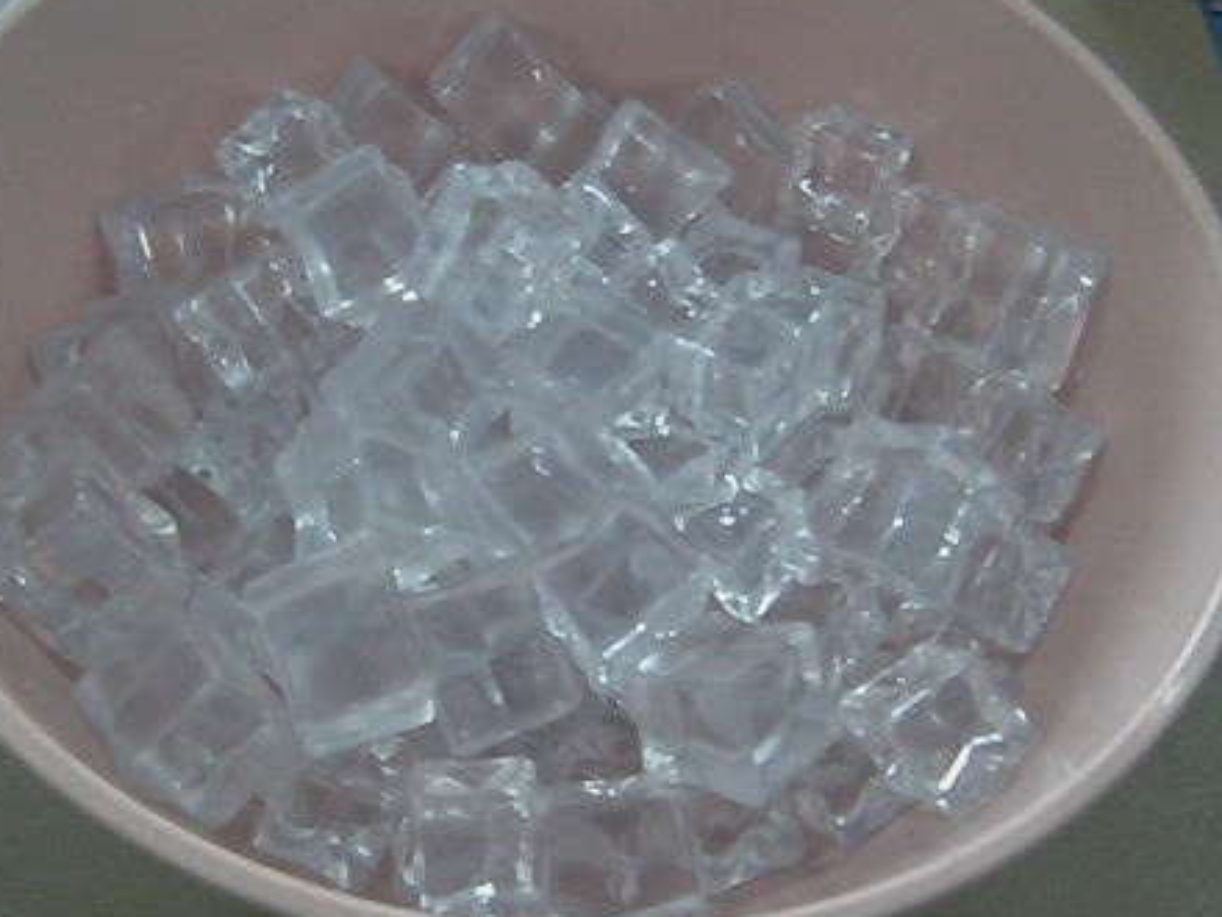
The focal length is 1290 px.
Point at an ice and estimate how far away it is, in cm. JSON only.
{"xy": [734, 715], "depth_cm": 19.7}
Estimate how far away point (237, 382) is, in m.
0.225
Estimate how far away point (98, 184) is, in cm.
23.0
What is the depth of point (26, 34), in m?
0.210
